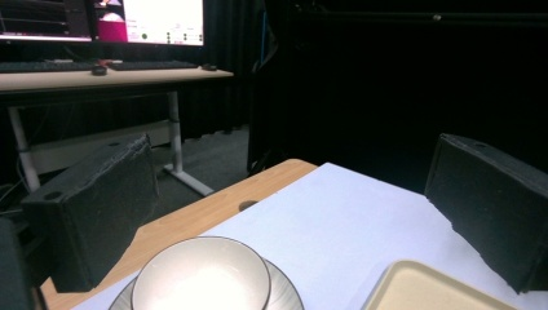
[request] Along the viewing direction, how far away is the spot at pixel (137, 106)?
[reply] The camera is separated from the spot at pixel (137, 106) by 1.98m.
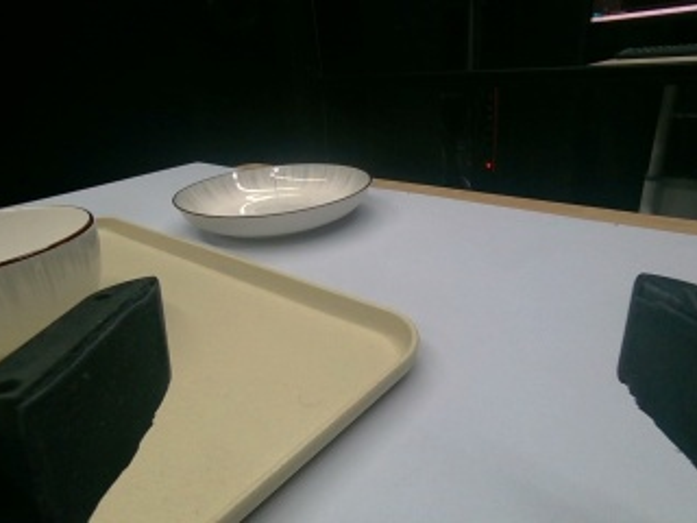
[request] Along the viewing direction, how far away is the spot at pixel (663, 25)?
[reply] The camera is separated from the spot at pixel (663, 25) by 1.32m.
